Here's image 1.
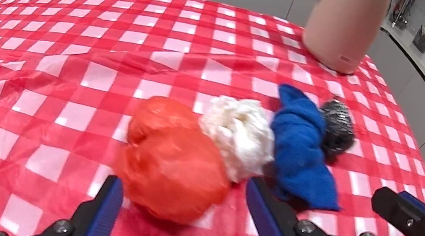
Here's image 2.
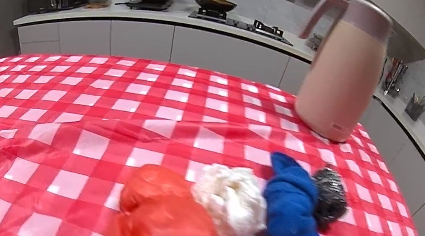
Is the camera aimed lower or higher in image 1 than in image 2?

Lower.

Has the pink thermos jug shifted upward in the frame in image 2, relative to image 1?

No.

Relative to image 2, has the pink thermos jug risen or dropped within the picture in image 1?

Risen.

